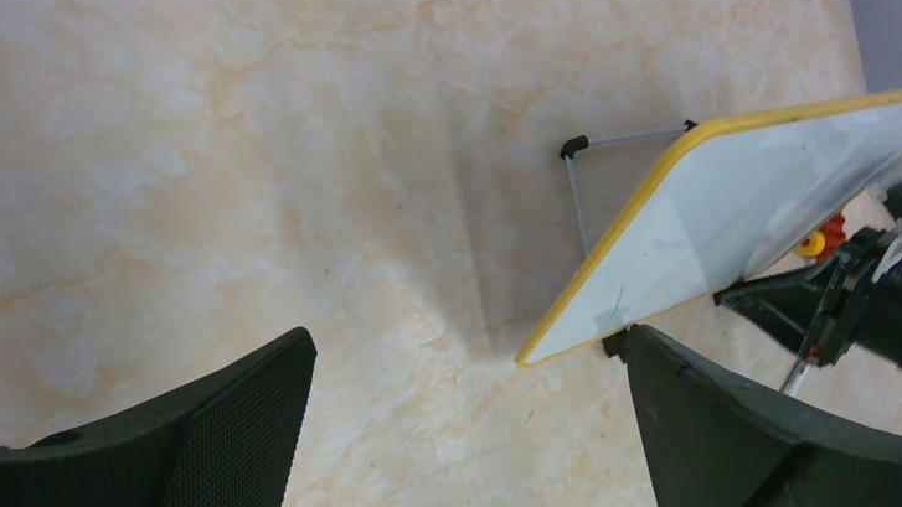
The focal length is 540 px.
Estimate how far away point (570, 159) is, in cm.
42.1
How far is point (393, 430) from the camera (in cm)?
34.2
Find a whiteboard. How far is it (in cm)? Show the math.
Position in the image: (762, 170)
Edges: (518, 362), (860, 96)
Size in the image = sqrt((860 - 518)**2 + (362 - 96)**2) = 433 px
Physical size ~ 23.3 cm
Depth = focal length * physical size / size in the image = 540 * 23.3 / 433 = 29.1 cm
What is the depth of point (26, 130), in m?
0.261
